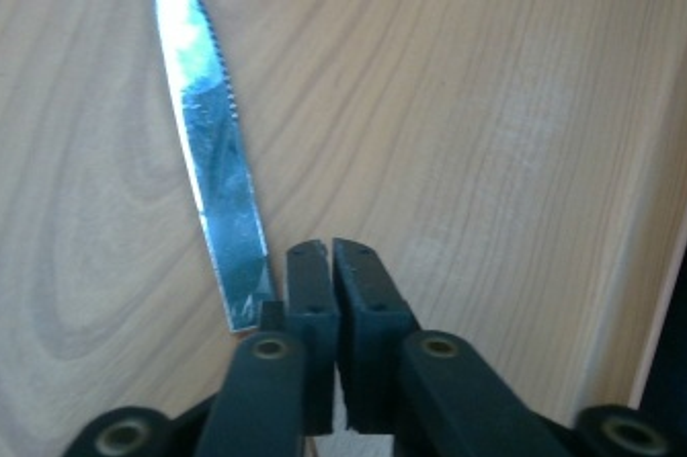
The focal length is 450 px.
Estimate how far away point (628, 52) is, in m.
0.14
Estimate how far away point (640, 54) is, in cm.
14.1
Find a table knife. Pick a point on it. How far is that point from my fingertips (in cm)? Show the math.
Where the fingertips would meet: at (329, 275), depth: about 11.4 cm
Table knife: at (216, 164), depth: about 12.1 cm
Ahead = object depth - fingertip depth = 12.1 - 11.4 = 0.7 cm
Right of the fingertips: about -3.0 cm
Down from the fingertips: about -2.9 cm
Total distance = sqrt(ahead^2 + right^2 + down^2) = sqrt(0.7^2 + (-3.0)^2 + (-2.9)^2) = 4.2 cm
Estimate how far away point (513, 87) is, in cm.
13.5
